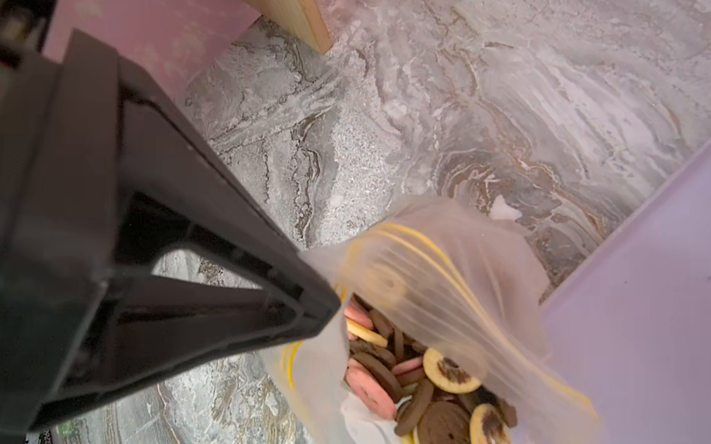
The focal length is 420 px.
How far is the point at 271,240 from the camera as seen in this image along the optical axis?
9.7 centimetres

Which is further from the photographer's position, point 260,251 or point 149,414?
point 149,414

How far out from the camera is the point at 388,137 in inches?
14.74

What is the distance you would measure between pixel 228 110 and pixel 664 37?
1.217ft

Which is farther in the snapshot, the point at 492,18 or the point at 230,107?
the point at 230,107

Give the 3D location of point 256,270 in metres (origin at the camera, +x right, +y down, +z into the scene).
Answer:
(-0.023, 0.010, 0.095)

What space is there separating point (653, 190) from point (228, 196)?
289 mm

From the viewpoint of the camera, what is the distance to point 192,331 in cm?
10.3

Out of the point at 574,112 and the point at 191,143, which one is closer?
the point at 191,143

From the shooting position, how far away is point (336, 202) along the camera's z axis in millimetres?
361

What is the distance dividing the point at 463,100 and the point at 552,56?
0.069 metres

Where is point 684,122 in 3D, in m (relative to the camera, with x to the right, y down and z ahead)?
(0.201, -0.057, 0.308)

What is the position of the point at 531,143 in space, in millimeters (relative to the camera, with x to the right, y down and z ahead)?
(122, -52, 333)

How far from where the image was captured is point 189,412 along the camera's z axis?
12.25 inches

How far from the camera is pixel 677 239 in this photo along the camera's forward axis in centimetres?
27.4

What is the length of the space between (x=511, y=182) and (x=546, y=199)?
25 millimetres

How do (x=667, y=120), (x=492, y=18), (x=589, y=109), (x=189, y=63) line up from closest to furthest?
(x=667, y=120) → (x=589, y=109) → (x=492, y=18) → (x=189, y=63)

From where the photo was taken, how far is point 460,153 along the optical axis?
347 millimetres

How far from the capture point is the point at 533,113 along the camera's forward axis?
1.126ft

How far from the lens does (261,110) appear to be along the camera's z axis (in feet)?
1.449

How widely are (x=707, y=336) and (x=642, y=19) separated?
21.8 cm

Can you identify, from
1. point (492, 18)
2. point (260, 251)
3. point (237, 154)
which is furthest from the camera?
point (237, 154)

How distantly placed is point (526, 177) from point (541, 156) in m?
0.018
